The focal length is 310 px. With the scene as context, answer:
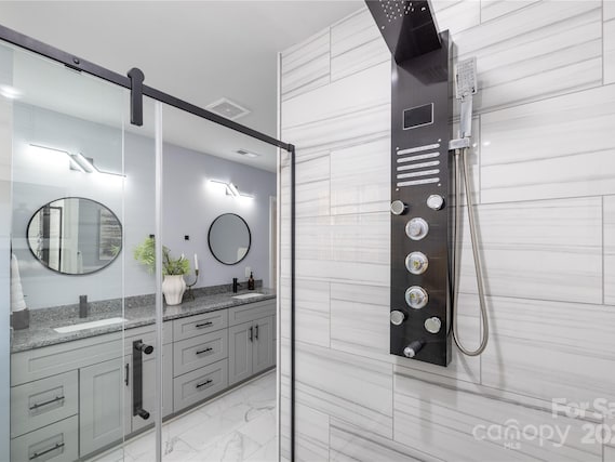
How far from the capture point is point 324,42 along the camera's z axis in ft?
4.97

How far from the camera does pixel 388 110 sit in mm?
1277

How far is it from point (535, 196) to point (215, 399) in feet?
7.82

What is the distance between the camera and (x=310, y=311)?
5.06ft

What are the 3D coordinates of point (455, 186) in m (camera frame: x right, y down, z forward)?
(0.53, -0.16, 1.09)

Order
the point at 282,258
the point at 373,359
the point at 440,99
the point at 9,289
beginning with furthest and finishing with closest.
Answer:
the point at 282,258
the point at 373,359
the point at 440,99
the point at 9,289

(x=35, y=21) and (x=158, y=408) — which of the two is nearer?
(x=158, y=408)

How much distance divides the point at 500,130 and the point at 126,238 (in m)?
1.31

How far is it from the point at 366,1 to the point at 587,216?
895 millimetres

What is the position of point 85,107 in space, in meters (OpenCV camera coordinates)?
(-0.68, -0.38, 0.98)

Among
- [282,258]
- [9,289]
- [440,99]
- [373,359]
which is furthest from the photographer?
[282,258]

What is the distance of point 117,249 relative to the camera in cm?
105

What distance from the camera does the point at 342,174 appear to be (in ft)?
4.69

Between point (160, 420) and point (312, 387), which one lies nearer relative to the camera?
point (160, 420)

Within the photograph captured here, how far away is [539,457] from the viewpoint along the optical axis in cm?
94

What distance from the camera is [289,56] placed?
1666 mm

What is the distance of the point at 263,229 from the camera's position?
2.13m

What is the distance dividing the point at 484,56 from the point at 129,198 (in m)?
1.32

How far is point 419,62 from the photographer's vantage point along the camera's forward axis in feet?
3.73

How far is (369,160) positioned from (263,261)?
1109 millimetres

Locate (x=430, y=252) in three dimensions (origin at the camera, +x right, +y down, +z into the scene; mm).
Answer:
(444, 78, 1091)

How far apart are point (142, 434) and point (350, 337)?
0.88 m

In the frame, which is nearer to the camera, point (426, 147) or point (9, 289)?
point (9, 289)
